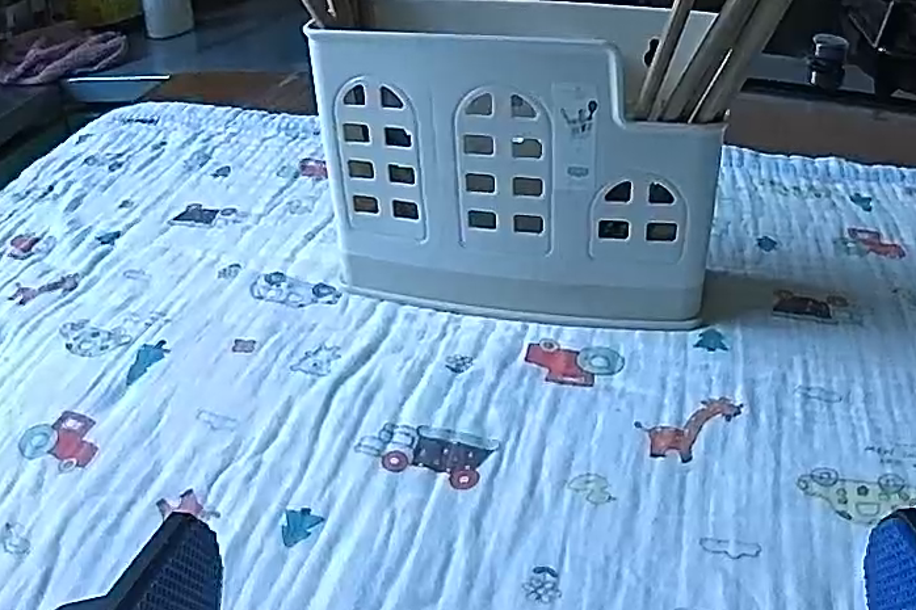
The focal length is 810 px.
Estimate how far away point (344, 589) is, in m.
0.264
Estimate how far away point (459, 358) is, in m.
0.373
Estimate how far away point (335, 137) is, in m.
0.376
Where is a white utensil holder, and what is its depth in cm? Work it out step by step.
Location: (491, 175)
Edge pixels: (328, 154), (718, 169)
Size in pixels = √((718 - 328)² + (169 - 154)²) = 390 px
Real size ≈ 18.5 cm
Depth = focal length · real size / size in pixels = 810 · 18.5 / 390 = 38.4 cm
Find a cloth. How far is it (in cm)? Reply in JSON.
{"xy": [40, 55], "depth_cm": 80.1}
